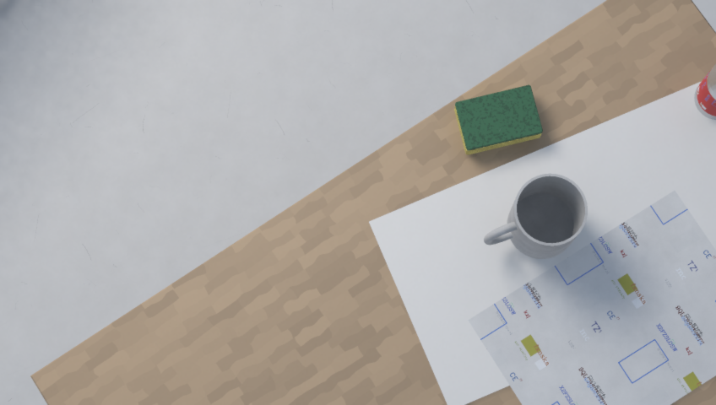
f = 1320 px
The mug at [544, 217] — depth? Measure in m.
roughly 1.60 m
Has pixel [113, 15] got more than 3.6 m of space between it and the camera?
no
Quick one: how much further out is pixel [187, 244] than pixel [565, 202]? Measure in m.
roughly 0.70 m
Estimate the real-world distance between the sponge at [498, 120] and the mug at [544, 217]. Measure in m.
roughly 0.13 m
How far apart are pixel [565, 202] and pixel [552, 149] in real space, point to point? Measure in m.
roughly 0.07 m
